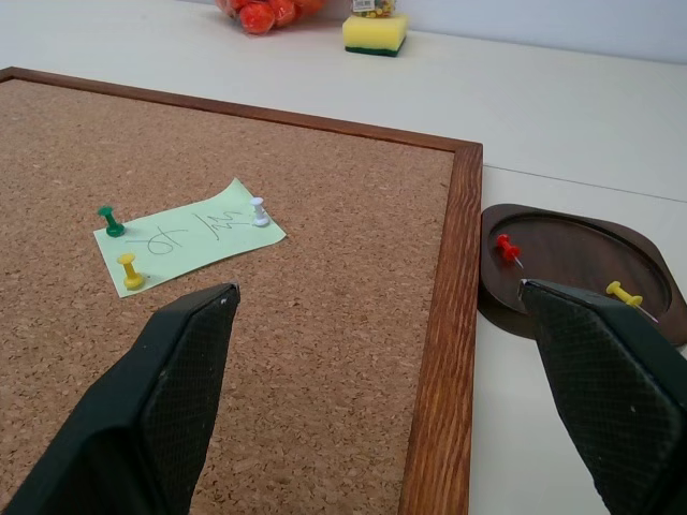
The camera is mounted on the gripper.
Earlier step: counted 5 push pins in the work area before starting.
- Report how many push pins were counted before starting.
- 5 push pins were counted before starting.
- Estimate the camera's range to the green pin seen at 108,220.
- 0.190 m
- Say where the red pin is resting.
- The red pin is in the dark brown wooden tray.
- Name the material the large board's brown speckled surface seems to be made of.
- Cork
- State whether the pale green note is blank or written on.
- Written on
